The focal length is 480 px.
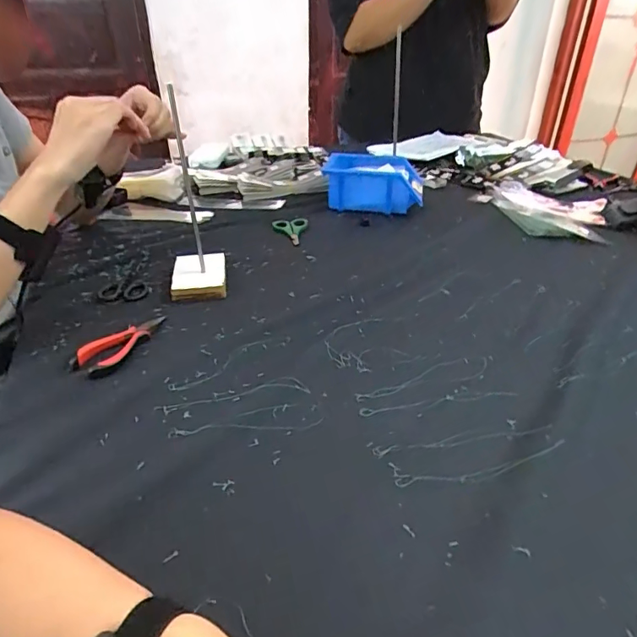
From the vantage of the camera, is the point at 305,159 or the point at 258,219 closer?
the point at 258,219

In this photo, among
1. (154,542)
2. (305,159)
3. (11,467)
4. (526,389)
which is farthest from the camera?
(305,159)

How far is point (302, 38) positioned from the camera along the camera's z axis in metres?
1.73

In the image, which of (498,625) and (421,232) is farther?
(421,232)

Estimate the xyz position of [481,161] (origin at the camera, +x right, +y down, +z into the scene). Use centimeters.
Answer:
(37.5, -35.9, 109.6)

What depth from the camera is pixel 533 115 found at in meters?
2.32

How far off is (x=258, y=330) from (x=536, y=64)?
7.511 feet

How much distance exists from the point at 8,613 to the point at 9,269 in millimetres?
348

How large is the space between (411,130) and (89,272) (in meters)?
1.05

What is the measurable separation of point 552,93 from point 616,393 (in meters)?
2.30

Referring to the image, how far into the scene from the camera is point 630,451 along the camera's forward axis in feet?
1.34

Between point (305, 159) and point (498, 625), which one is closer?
point (498, 625)

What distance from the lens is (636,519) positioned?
0.36m

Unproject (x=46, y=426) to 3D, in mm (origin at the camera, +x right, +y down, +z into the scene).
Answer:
(-245, 97, 432)

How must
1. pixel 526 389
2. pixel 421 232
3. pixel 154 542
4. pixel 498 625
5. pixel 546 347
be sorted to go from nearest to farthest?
pixel 498 625 → pixel 154 542 → pixel 526 389 → pixel 546 347 → pixel 421 232

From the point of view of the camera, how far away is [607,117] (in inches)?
93.63

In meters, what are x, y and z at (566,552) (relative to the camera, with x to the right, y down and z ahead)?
(0.174, 0.164, 0.336)

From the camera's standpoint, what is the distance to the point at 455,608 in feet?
1.00

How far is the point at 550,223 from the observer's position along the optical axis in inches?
33.05

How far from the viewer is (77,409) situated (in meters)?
0.45

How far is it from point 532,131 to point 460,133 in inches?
47.99

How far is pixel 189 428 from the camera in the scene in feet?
1.43

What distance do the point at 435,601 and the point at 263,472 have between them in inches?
6.29
